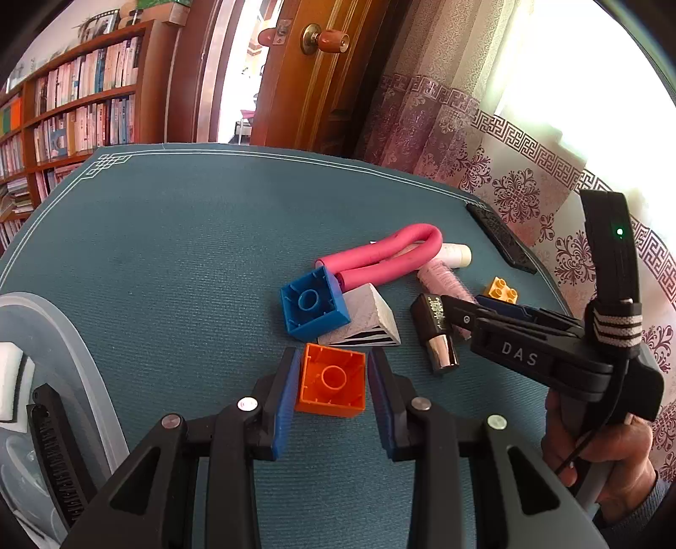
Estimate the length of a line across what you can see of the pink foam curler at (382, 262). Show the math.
Real span ≈ 3.2 cm
Endpoints: (375, 242), (389, 281)
Span in the image = √((389 - 375)² + (281 - 242)²) = 41 px
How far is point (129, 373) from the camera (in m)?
0.105
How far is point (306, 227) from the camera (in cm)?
23.4
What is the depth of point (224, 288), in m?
0.164
